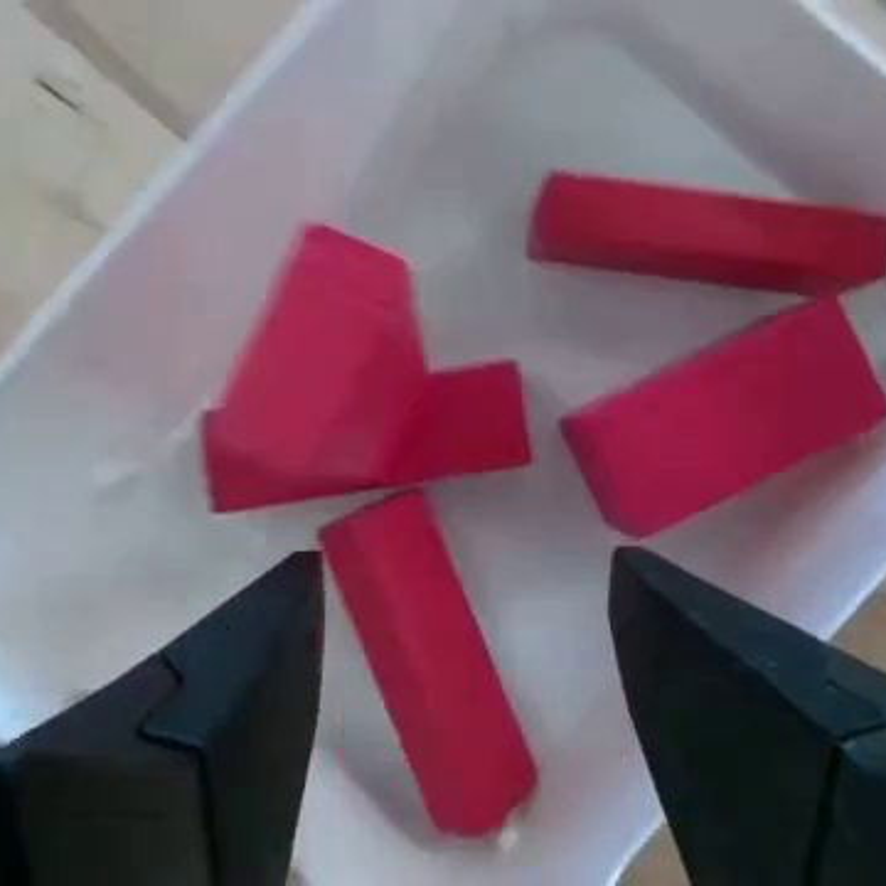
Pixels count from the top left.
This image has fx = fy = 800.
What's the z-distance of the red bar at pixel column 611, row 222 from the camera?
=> 176 mm
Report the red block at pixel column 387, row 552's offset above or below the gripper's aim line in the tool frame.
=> down: 28 mm
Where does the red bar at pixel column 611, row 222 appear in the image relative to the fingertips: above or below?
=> above
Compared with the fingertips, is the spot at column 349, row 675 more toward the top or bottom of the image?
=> bottom
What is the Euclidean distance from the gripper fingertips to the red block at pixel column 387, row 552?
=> 69 mm
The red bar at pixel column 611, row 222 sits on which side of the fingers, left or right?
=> right
